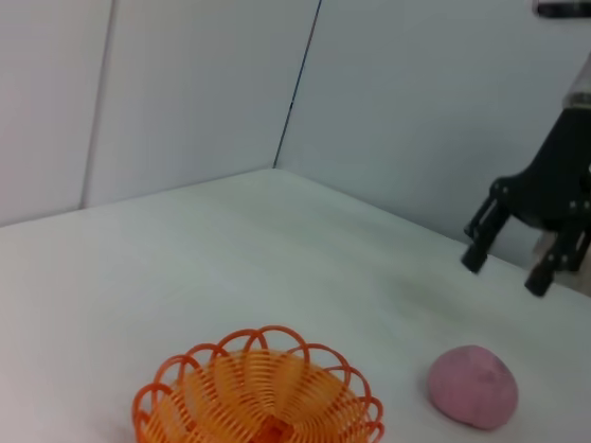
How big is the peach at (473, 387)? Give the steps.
Physical size: about 5.5 cm
Edges: (451, 417), (497, 356)
Apparent size = sqrt((497 - 451)^2 + (417 - 356)^2) = 76 px
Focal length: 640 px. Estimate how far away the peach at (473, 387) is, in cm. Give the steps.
Depth = focal length * physical size / apparent size = 640 * 5.5 / 76 = 46.3 cm
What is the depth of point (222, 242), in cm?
65.0
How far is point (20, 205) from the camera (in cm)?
55.7
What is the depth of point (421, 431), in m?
0.45
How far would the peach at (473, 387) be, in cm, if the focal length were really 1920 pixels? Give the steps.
Depth = focal length * physical size / apparent size = 1920 * 5.5 / 76 = 138.9 cm
